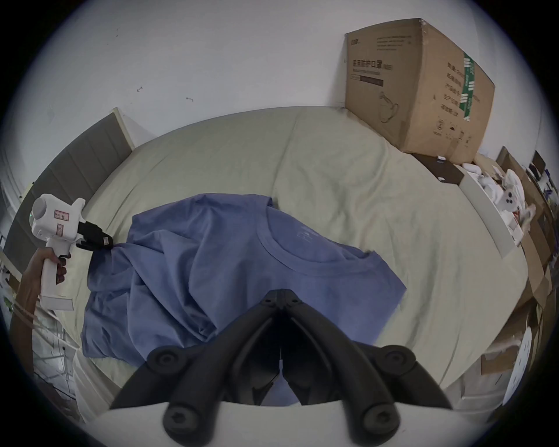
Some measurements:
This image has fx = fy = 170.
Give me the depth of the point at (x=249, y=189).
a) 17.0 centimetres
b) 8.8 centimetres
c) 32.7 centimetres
c)
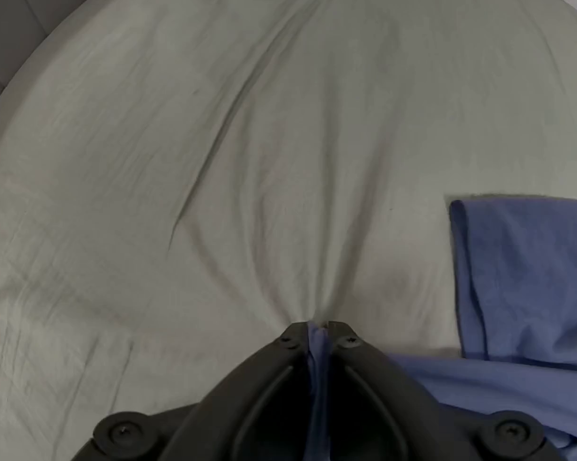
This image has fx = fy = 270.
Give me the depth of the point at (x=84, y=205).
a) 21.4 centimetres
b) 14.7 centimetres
b)
